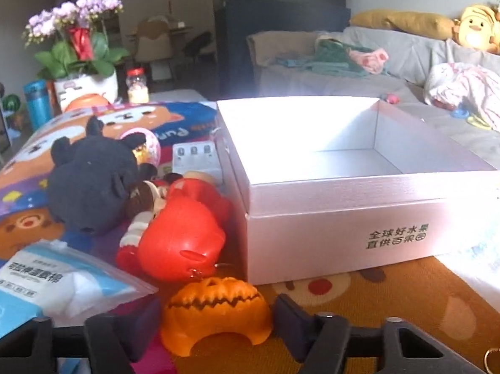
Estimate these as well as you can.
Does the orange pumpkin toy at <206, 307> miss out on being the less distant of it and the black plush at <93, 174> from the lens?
No.
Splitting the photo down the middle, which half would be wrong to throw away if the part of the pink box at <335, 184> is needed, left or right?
Right.
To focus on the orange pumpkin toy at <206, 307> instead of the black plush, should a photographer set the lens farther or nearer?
Nearer.
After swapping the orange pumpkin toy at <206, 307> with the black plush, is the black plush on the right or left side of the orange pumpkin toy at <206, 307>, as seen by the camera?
Right.
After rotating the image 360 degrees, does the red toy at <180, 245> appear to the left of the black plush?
No.
